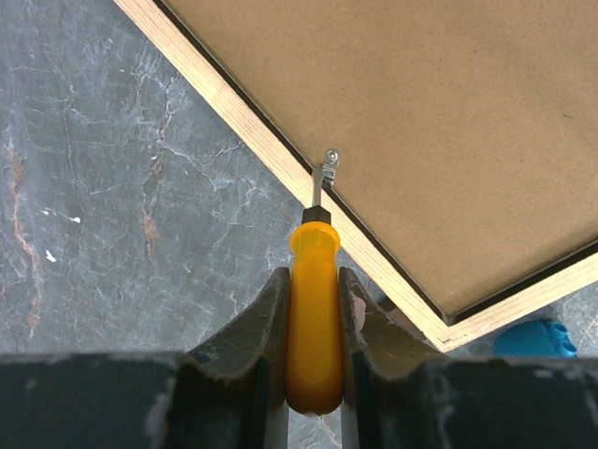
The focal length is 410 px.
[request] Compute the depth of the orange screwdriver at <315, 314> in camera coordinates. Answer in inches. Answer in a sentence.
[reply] The camera is separated from the orange screwdriver at <315, 314> by 4.5 inches.
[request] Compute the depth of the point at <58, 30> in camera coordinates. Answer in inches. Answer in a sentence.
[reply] The camera is separated from the point at <58, 30> by 9.2 inches.
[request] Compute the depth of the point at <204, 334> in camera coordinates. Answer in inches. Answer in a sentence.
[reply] The camera is separated from the point at <204, 334> by 12.2 inches.
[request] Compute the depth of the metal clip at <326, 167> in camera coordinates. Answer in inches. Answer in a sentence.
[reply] The camera is separated from the metal clip at <326, 167> by 8.5 inches.
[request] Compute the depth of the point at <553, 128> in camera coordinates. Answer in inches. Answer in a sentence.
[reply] The camera is separated from the point at <553, 128> by 7.1 inches.
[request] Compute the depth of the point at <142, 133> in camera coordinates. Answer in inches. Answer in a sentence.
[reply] The camera is separated from the point at <142, 133> by 9.8 inches.
